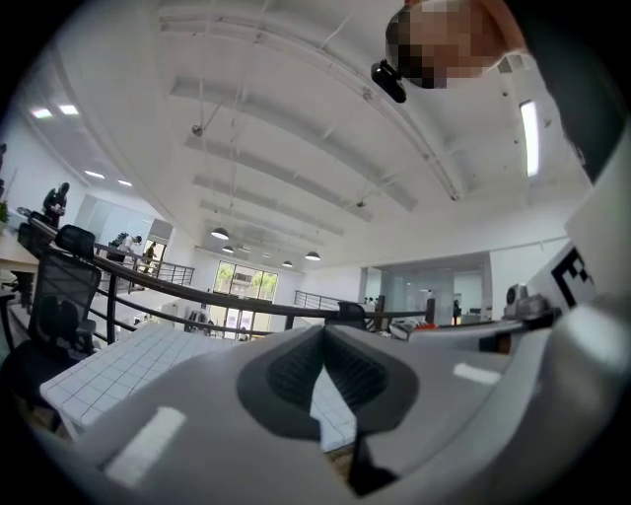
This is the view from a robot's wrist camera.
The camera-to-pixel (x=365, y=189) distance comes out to 3.48 meters.
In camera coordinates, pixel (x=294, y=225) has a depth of 5.75 meters.
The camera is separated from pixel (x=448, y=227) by 2.99 meters.
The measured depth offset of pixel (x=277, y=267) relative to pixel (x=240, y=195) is 2.45 meters.
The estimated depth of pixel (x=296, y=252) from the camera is 7.08 meters.
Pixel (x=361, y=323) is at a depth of 1.26 meters.
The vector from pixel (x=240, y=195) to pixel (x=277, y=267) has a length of 3.54 meters.
